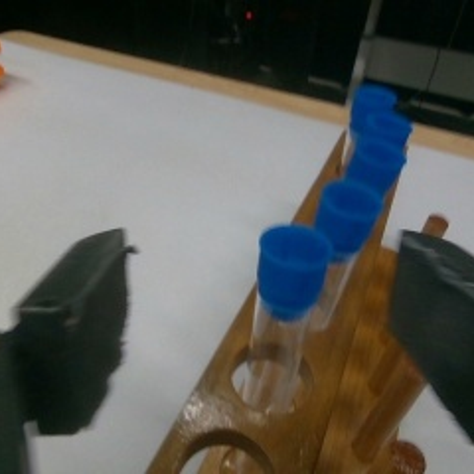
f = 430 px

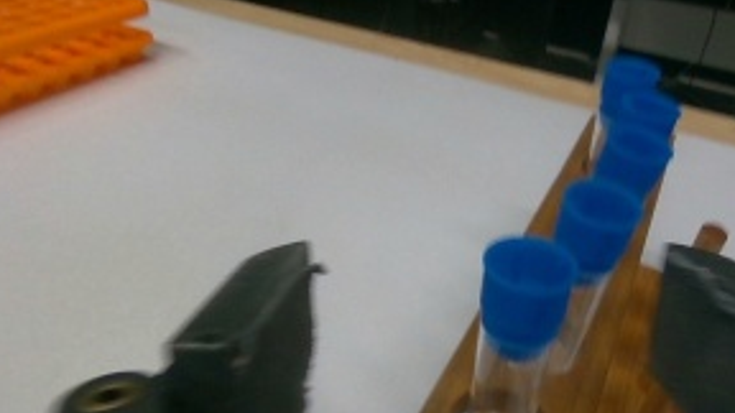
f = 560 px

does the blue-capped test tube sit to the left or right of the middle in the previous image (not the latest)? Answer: Right
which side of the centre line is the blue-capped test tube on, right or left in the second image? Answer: Right
